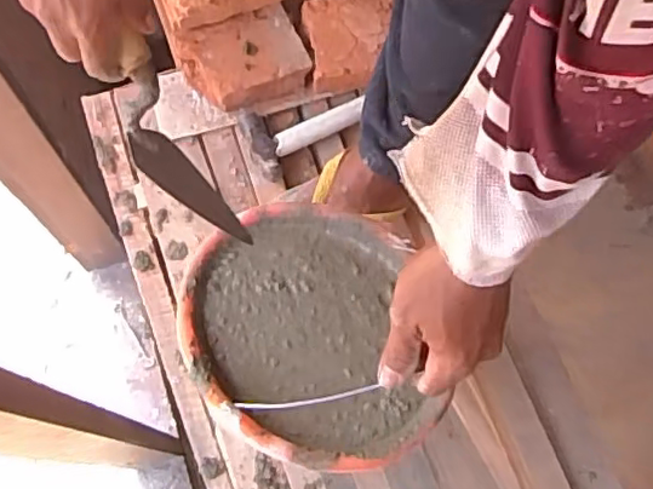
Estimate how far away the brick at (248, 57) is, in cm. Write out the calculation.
Edges: (184, 77), (304, 45)
Physical size: about 14.8 cm
Size in pixels = sqrt((304 - 184)^2 + (77 - 45)^2) = 124 px
Focal length: about 710 px
Distance from the camera = focal length * physical size / size in pixels = 710 * 14.8 / 124 = 84.7 cm
